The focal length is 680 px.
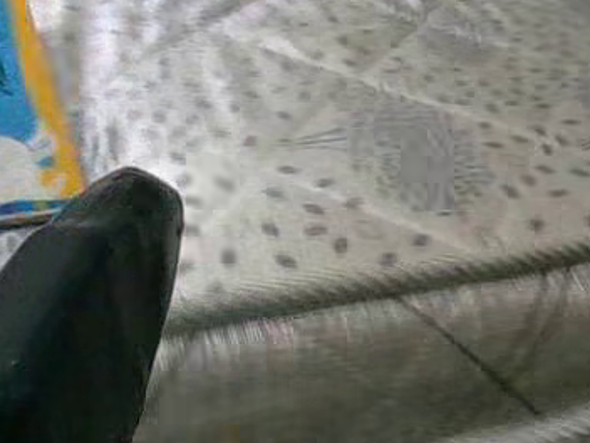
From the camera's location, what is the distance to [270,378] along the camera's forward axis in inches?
8.64

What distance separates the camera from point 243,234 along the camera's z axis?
249 millimetres

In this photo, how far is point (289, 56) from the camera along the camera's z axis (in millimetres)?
361

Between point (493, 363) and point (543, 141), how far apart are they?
0.414 ft

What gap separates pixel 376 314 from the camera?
231mm

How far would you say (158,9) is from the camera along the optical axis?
0.39 meters

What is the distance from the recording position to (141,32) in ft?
1.21

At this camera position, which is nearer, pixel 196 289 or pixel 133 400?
pixel 133 400

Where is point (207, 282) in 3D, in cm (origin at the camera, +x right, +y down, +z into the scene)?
(-2.8, 2.0, 22.9)

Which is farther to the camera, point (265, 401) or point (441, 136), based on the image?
point (441, 136)

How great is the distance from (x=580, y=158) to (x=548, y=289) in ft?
0.29

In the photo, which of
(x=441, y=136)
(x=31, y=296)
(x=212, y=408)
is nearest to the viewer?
(x=31, y=296)

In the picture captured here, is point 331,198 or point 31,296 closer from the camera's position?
point 31,296

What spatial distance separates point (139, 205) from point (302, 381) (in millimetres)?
147

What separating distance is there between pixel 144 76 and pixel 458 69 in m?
0.17

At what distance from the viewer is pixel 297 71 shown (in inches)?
13.72

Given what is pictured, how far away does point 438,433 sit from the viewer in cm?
24.7

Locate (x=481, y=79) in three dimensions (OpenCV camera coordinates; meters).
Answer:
(0.103, -0.078, 0.362)

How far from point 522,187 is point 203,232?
0.451ft

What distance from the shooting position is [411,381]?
0.773ft

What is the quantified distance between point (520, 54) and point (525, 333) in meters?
0.21

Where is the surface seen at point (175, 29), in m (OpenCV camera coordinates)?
(-0.065, -0.106, 0.374)

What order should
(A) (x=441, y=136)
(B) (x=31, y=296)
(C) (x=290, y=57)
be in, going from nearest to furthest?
(B) (x=31, y=296) < (A) (x=441, y=136) < (C) (x=290, y=57)
